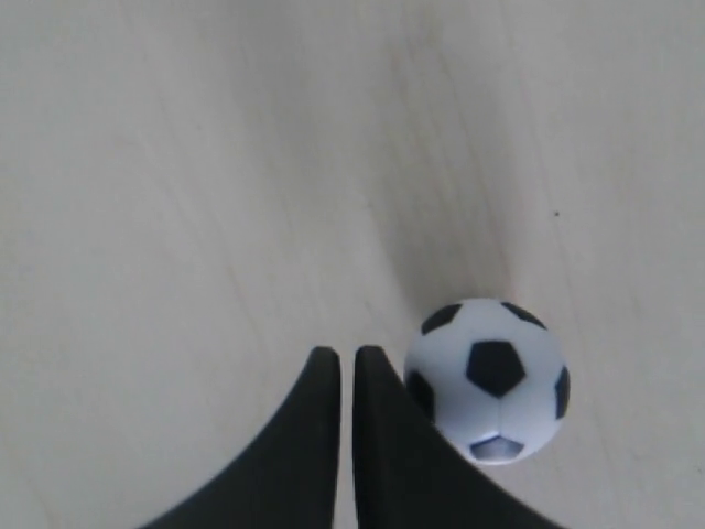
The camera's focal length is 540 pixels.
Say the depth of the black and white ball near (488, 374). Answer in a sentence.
The image puts the black and white ball near (488, 374) at a depth of 10.3 cm.
